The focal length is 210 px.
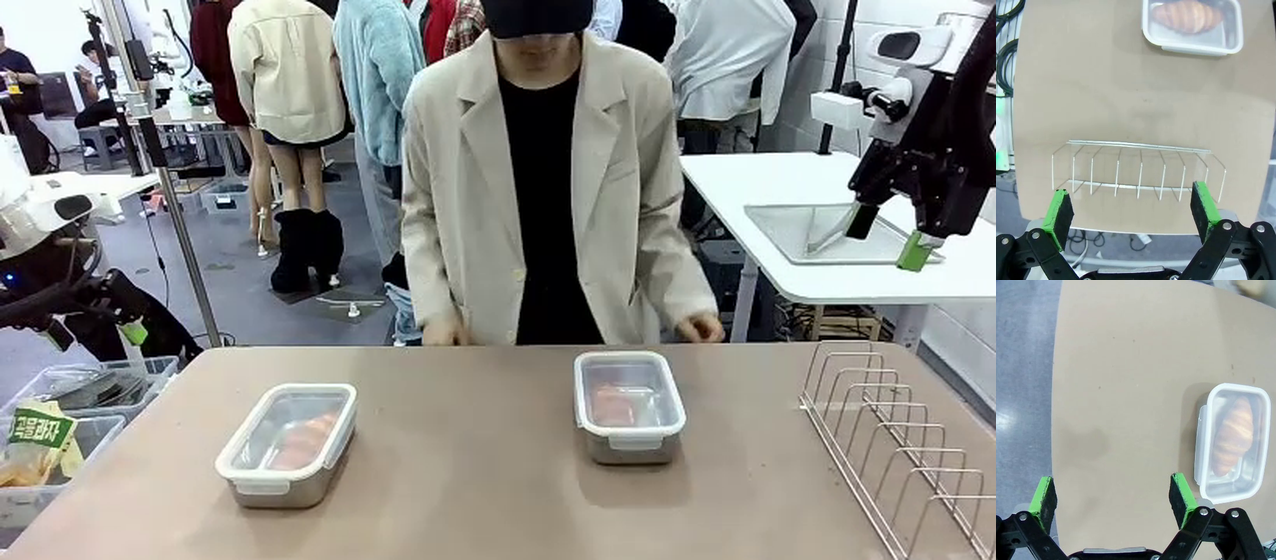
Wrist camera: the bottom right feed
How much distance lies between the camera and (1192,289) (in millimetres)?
339

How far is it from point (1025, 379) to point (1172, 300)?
103.4 cm

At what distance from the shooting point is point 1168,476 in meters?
0.357

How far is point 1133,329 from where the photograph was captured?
0.327 meters

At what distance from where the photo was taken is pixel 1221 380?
35.8 centimetres

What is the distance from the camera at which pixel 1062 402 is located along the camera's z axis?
0.316 m

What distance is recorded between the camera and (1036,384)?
1.107 metres

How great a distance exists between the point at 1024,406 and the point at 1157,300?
40.98 inches

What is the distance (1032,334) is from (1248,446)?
1.218 m

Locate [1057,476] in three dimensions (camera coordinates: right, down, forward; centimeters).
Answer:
(-12.9, 9.4, 32.4)

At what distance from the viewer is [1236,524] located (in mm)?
85

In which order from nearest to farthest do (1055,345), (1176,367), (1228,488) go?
1. (1055,345)
2. (1176,367)
3. (1228,488)

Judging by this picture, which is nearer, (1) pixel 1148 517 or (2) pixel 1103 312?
(2) pixel 1103 312

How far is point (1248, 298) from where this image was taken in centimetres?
35.9

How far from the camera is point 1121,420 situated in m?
0.335

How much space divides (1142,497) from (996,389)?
115.0cm

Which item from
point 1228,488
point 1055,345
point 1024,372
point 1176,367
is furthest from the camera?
point 1024,372

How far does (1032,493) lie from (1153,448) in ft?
3.649

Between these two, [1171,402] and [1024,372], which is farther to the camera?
[1024,372]

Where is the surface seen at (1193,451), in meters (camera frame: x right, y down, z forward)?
(0.102, 0.054, 0.361)

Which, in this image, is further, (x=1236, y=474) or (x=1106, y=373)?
(x=1236, y=474)

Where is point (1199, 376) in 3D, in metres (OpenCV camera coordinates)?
(0.110, -0.076, 0.351)

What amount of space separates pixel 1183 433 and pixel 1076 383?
0.193 meters
